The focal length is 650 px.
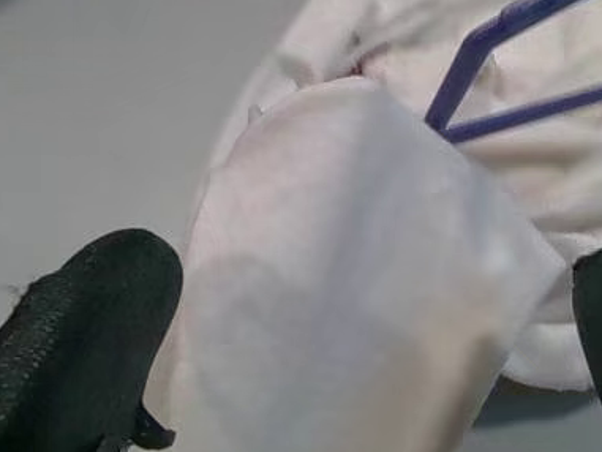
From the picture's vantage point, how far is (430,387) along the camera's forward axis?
11.7 cm

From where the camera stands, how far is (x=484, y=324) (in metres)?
0.120

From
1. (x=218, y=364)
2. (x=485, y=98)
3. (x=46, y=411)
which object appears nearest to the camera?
(x=46, y=411)

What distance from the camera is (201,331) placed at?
113 mm

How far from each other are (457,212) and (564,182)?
9.3cm

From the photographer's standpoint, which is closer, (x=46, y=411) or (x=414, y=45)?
(x=46, y=411)

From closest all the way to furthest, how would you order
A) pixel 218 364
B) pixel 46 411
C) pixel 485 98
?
pixel 46 411, pixel 218 364, pixel 485 98

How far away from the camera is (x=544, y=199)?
19.6 cm

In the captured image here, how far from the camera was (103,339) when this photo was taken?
7.4 cm

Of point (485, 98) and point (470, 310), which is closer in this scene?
point (470, 310)

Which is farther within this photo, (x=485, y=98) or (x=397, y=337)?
(x=485, y=98)

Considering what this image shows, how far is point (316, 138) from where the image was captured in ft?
0.381

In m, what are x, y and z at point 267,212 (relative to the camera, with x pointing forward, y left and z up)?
(0.116, 0.006, 0.002)

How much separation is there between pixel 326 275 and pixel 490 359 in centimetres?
3.6

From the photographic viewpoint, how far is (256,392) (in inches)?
4.40

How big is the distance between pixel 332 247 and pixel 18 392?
63 millimetres

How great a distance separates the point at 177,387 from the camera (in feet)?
0.364

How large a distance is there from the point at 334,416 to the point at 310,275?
0.083 feet

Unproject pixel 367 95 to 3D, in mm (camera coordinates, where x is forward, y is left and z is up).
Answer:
(116, -12, 24)

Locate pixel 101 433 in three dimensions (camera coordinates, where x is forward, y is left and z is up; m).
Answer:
(0.073, 0.023, -0.024)

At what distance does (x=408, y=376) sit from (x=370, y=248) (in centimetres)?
2.5

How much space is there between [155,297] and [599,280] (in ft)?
0.212

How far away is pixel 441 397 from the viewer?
11.7cm
